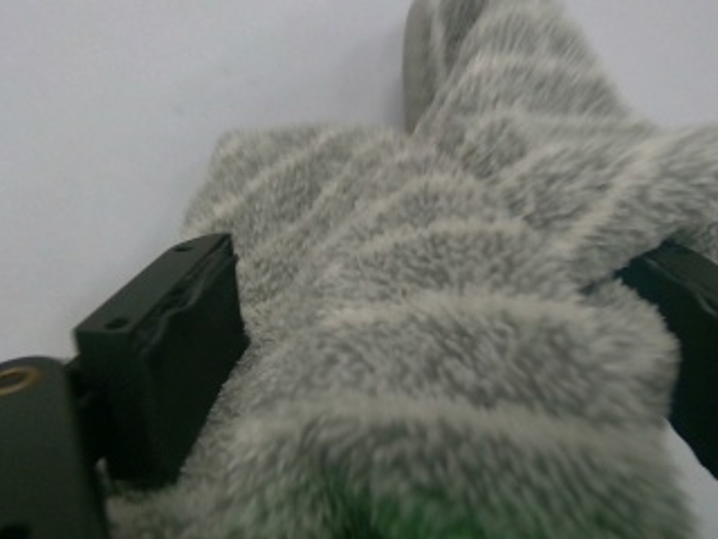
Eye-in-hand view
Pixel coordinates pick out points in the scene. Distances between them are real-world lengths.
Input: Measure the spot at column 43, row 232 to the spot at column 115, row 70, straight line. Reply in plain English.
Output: Estimated: 5.9cm.
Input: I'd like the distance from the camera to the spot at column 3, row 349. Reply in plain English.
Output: About 14.3cm from the camera.
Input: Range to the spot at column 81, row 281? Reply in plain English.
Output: It's roughly 14.7cm from the lens.
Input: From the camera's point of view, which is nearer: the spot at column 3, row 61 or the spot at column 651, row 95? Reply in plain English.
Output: The spot at column 651, row 95, it seems.
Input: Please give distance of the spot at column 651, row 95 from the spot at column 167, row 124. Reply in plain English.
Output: I get 15.4cm.
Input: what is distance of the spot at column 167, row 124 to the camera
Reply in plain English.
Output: The camera is 16.0cm from the spot at column 167, row 124.
